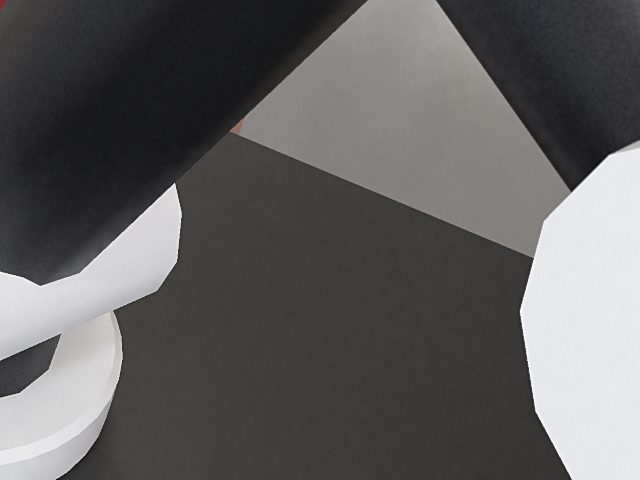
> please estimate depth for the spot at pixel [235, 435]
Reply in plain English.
About 25.9 inches from the camera.
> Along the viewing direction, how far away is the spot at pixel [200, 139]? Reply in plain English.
Looks like 17.5 inches.
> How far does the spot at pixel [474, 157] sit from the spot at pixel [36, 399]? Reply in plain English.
I get 57.8 inches.
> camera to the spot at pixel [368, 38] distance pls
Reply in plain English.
The spot at pixel [368, 38] sits about 84.3 inches away.
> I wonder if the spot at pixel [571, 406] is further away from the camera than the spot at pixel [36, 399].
No.
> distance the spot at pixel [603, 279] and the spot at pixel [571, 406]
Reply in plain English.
It's about 1.3 inches.
